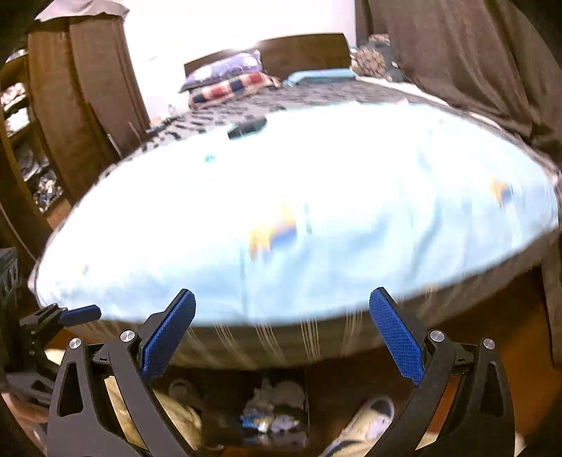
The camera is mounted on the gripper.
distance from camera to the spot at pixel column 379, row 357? 468 mm
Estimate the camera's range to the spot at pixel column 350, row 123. 371 mm
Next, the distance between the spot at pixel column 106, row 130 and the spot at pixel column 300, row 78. 1498 mm
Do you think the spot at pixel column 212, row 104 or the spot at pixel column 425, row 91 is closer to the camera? The spot at pixel column 425, row 91
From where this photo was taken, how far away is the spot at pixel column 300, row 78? 1312 mm
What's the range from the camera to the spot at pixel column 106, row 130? 1074 mm
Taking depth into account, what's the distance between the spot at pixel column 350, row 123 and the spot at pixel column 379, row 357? 575 mm
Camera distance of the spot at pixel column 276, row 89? 1290 mm
